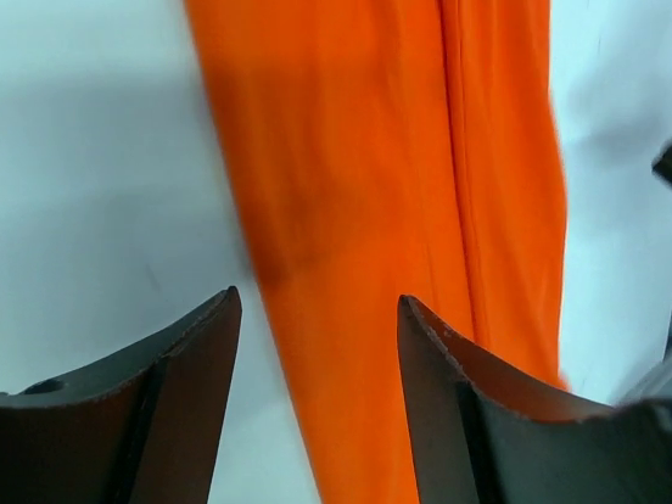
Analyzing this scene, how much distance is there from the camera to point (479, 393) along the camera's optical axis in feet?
0.244

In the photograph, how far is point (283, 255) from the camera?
201mm

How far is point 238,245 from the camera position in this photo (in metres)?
0.193

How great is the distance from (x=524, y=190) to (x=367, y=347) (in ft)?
0.500

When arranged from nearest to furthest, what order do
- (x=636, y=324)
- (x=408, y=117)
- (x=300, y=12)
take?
(x=300, y=12)
(x=408, y=117)
(x=636, y=324)

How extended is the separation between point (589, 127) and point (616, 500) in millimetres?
376

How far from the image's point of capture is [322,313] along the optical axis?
0.221m

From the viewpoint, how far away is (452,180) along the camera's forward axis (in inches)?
10.31

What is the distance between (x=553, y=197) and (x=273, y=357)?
0.222 meters

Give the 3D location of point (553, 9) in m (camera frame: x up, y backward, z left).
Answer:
(0.153, -0.294, -0.137)

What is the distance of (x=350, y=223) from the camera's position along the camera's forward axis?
218mm

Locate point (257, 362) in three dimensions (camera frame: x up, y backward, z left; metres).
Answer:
(-0.049, -0.211, 0.035)

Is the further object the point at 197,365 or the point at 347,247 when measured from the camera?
the point at 347,247

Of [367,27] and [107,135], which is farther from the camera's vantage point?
[367,27]

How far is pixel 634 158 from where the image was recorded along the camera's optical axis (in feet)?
1.377

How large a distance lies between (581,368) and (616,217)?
14.3cm

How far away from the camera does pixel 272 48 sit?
17.6 centimetres
